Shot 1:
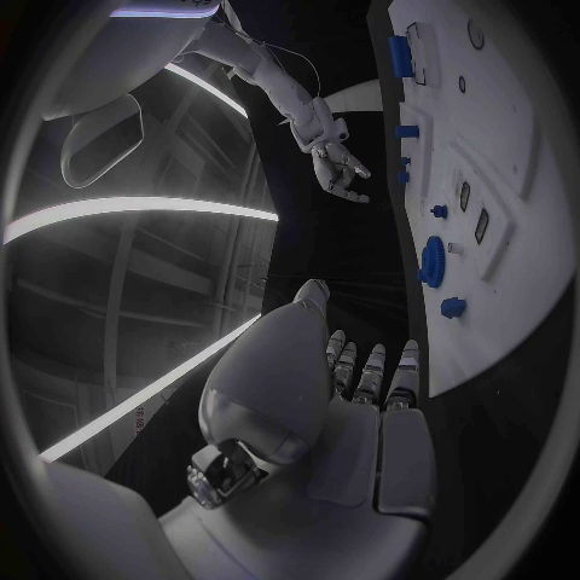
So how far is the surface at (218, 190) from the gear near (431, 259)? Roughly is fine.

about 3.1 meters

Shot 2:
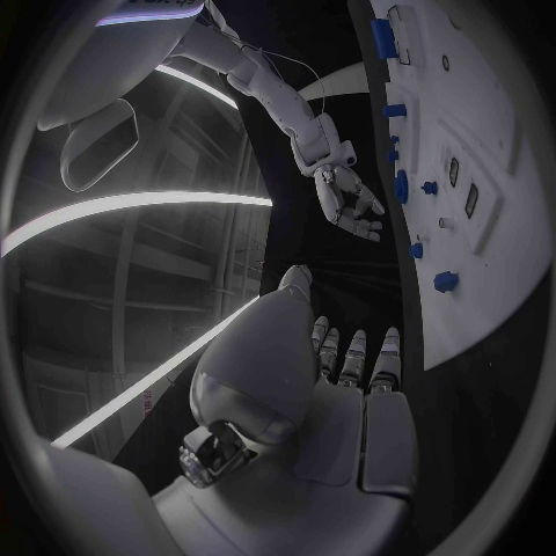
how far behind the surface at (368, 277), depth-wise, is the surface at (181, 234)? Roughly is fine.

about 1.1 meters

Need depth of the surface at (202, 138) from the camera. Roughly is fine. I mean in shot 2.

about 2.2 meters

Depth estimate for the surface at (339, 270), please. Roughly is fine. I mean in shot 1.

about 1.1 meters

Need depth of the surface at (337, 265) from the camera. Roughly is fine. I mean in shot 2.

about 1.0 meters

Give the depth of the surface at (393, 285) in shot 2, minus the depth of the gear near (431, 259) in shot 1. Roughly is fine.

0.6 meters

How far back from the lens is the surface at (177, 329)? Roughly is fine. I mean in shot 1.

about 2.0 meters

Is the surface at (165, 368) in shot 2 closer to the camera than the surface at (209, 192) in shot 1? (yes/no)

yes

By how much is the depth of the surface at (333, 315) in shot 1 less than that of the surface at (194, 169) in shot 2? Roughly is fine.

1.2 meters

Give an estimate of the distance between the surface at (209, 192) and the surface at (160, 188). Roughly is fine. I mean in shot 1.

about 0.8 meters

